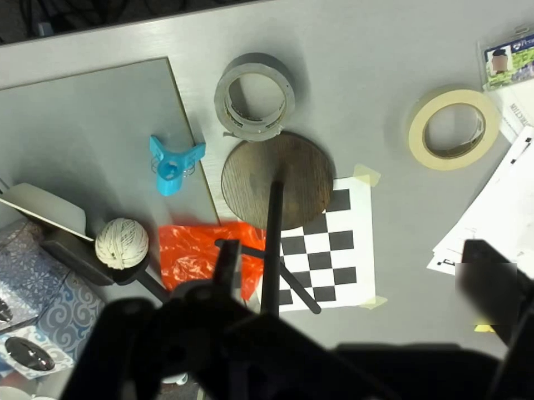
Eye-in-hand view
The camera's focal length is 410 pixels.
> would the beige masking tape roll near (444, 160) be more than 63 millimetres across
Yes
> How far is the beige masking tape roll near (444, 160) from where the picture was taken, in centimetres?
Roughly 57.2 centimetres
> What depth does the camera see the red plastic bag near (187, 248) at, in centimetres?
Roughly 68.6 centimetres
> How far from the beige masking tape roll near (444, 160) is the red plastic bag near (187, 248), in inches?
Roughly 16.6 inches
